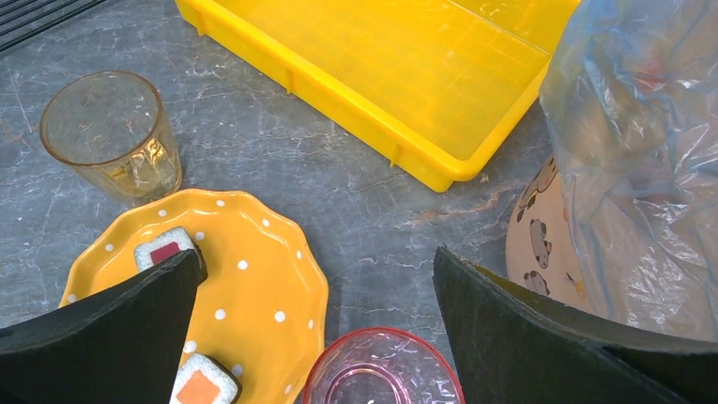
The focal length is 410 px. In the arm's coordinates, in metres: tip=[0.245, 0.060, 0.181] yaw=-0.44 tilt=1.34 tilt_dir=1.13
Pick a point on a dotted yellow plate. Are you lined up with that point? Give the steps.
Dotted yellow plate: at (257, 322)
Where the gripper would land if lowered straight down: (316, 330)
Gap right in the picture ≈ -0.044 m
Gap up in the picture ≈ 0.008 m
Picture right, in the arm's axes = (cos(yaw), sin(yaw)) = (cos(-0.44), sin(-0.44)) = (0.905, -0.426)
Picture up, in the arm's axes = (-sin(yaw), cos(yaw)) = (0.426, 0.905)
Move = gap right * picture right + gap up * picture up = -0.044 * (0.905, -0.426) + 0.008 * (0.426, 0.905) = (-0.036, 0.026) m
New position = tip + move = (0.245, 0.060) + (-0.036, 0.026) = (0.209, 0.086) m
Length of the move = sqrt((-0.036)^2 + 0.026^2) = 0.044 m
Lined up (within 0.02 m)? 0.044 >= 0.02, so no
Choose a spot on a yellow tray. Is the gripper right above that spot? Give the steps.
Yellow tray: at (415, 59)
Where the gripper would land if lowered straight down: (316, 330)
Gap right in the picture ≈ 0.104 m
Gap up in the picture ≈ 0.278 m
Picture right, in the arm's axes = (cos(yaw), sin(yaw)) = (cos(-0.44), sin(-0.44)) = (0.905, -0.426)
Picture up, in the arm's axes = (-sin(yaw), cos(yaw)) = (0.426, 0.905)
Move = gap right * picture right + gap up * picture up = 0.104 * (0.905, -0.426) + 0.278 * (0.426, 0.905) = (0.213, 0.207) m
New position = tip + move = (0.245, 0.060) + (0.213, 0.207) = (0.458, 0.267) m
Length of the move = sqrt(0.213^2 + 0.207^2) = 0.297 m
Lined up (within 0.02 m)? 0.297 >= 0.02, so no
